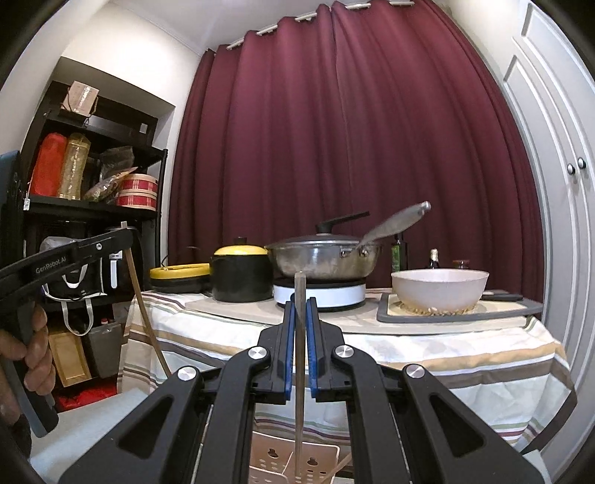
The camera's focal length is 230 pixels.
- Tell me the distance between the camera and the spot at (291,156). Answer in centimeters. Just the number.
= 98.4
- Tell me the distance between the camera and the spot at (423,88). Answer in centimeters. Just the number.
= 71.6
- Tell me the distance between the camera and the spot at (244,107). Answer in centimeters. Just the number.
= 105.2
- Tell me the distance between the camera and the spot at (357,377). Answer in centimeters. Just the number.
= 6.6
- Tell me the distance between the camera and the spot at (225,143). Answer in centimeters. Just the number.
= 111.8
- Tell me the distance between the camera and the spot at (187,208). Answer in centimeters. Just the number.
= 112.8
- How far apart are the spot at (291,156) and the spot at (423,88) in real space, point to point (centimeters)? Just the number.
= 71.2
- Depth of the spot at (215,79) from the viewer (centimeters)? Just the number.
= 110.2
